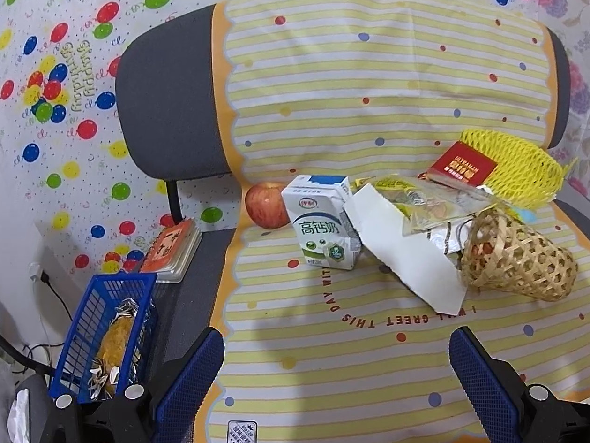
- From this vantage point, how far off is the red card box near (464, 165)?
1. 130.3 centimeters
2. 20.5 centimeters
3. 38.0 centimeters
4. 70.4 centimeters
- 3.
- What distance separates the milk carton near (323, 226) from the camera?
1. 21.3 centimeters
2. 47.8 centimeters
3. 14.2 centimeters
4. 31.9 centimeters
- 4.
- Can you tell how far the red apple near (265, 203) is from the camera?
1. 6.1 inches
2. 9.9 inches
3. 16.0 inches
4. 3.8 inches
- 3.
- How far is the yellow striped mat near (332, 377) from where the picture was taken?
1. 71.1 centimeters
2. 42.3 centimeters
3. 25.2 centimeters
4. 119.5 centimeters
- 3.
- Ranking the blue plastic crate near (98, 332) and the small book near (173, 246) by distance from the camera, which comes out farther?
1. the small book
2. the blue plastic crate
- 1.
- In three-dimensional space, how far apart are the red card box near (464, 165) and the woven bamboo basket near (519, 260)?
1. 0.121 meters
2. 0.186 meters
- 2.
